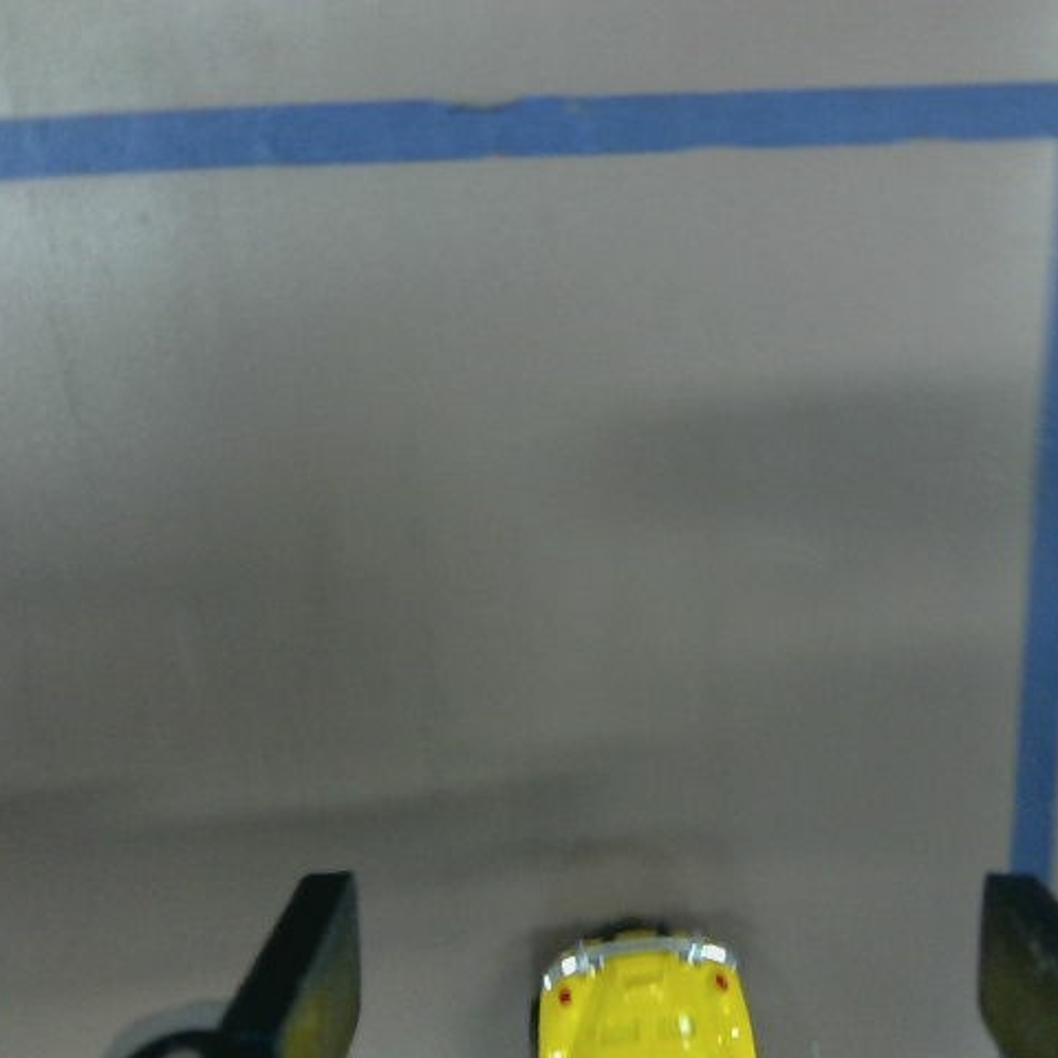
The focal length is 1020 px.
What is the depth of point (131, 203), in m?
0.186
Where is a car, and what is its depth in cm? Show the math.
Location: (640, 1008)
Opposite edges: (538, 988), (743, 988)
Size in the image = 743 - 538 = 205 px
Actual size ≈ 4.3 cm
Depth = focal length * actual size / size in the image = 1020 * 4.3 / 205 = 21.4 cm
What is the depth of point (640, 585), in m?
0.208
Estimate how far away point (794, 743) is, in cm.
21.9
